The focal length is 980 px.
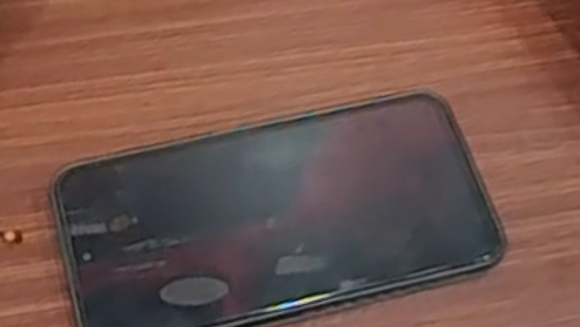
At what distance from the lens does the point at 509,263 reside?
15.16 inches

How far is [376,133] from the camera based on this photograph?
1.290 feet

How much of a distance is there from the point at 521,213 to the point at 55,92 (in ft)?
0.65

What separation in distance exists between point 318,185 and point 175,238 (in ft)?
0.20

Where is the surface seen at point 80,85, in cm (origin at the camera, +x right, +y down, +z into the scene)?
(-8.8, -3.3, 40.9)

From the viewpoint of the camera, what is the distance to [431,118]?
396 millimetres

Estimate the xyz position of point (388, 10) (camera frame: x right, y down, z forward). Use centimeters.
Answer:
(4.3, -6.8, 44.2)

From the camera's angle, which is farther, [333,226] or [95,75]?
[95,75]

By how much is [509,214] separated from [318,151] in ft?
0.26

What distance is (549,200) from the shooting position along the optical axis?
0.40m

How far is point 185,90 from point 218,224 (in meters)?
0.07

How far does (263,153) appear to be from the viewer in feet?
1.27

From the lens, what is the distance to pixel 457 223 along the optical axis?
377 mm

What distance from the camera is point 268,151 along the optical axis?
0.39m

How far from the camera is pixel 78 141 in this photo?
392mm

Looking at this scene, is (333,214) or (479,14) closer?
(333,214)

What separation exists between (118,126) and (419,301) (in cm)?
13.8

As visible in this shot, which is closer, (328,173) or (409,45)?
(328,173)

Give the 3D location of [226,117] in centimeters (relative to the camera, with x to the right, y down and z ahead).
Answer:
(-2.6, -1.9, 40.2)

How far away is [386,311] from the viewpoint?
368 mm

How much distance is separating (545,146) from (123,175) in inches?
6.85
